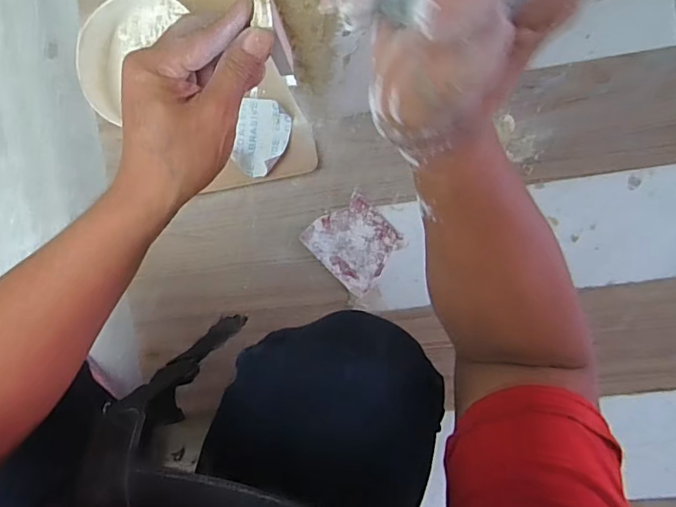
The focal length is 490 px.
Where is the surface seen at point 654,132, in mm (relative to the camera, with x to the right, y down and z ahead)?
(398, -153, 640)

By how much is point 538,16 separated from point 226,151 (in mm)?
197

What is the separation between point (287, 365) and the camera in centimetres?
37.0

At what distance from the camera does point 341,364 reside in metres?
0.354

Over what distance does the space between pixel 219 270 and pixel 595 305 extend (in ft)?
1.697

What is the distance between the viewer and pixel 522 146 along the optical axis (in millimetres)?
663

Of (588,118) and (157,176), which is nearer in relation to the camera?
(157,176)

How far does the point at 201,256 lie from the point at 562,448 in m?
0.534

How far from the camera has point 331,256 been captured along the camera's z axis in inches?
27.07

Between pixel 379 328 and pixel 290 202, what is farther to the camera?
pixel 290 202

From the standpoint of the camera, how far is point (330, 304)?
0.688 metres

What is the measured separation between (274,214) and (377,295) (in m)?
0.185

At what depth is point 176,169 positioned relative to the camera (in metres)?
0.290

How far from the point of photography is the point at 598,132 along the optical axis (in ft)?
2.115

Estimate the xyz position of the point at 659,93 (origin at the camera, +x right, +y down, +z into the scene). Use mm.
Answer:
(395, -197, 624)

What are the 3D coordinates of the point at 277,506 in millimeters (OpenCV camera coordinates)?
(-32, 134, 257)

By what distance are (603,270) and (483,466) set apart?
474 mm

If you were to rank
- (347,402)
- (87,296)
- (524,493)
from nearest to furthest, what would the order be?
(524,493) < (87,296) < (347,402)

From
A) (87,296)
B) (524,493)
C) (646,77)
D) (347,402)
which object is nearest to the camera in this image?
(524,493)

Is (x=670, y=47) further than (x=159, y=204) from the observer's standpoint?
Yes

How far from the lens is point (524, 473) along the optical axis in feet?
0.916

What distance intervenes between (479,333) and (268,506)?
16.9cm

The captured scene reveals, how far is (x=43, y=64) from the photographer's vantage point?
69.0cm
